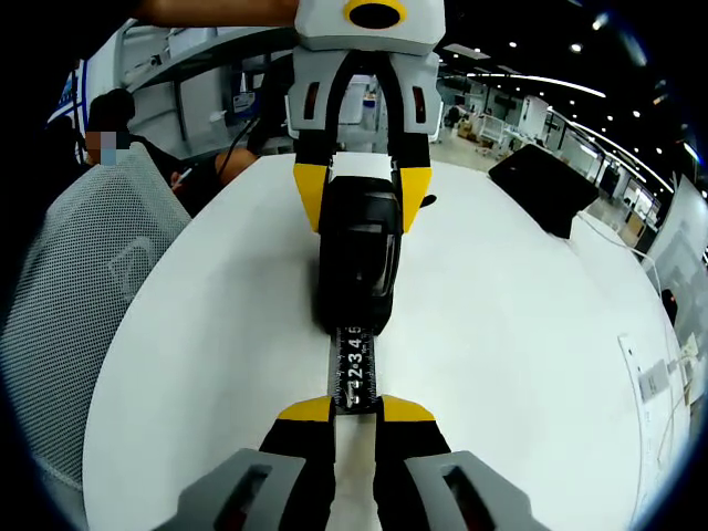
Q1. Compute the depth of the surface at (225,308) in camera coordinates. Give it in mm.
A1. about 165 mm

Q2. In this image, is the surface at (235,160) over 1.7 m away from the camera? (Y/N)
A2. N

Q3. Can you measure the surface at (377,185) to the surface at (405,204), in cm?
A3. about 3.5 cm

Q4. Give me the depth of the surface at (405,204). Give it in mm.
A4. about 144 mm

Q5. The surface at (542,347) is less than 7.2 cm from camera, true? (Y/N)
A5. N

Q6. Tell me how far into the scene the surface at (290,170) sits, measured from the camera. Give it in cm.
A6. about 35.9 cm

